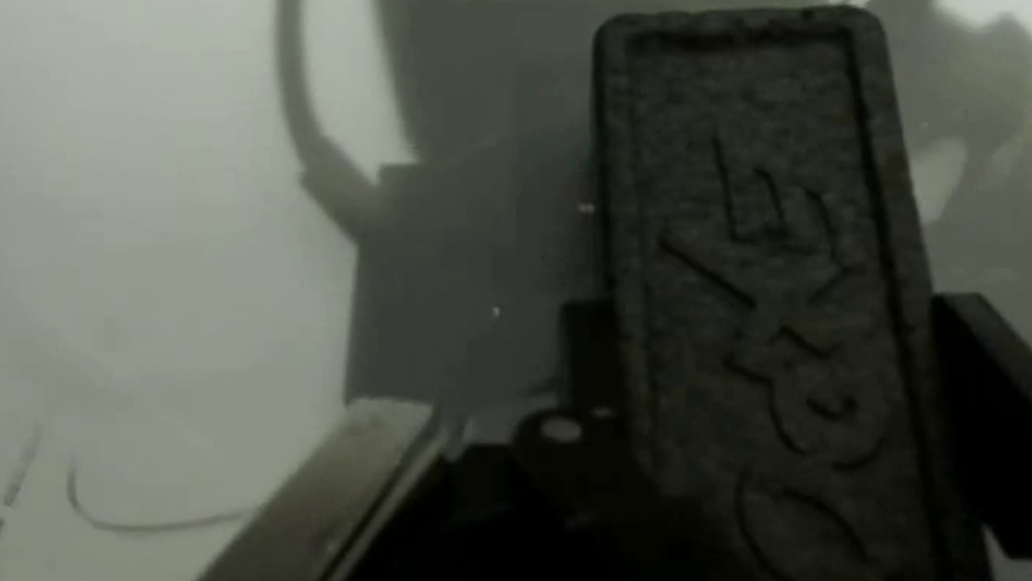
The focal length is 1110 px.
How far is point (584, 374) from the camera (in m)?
0.138
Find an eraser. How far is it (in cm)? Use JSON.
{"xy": [763, 226], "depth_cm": 15.9}
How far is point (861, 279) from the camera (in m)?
0.155
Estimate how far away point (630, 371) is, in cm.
14.8
